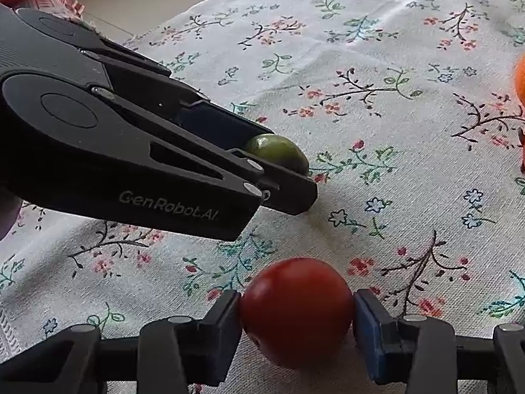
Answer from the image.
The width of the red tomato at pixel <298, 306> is 0.032 m.
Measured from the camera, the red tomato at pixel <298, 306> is 0.121 m away.
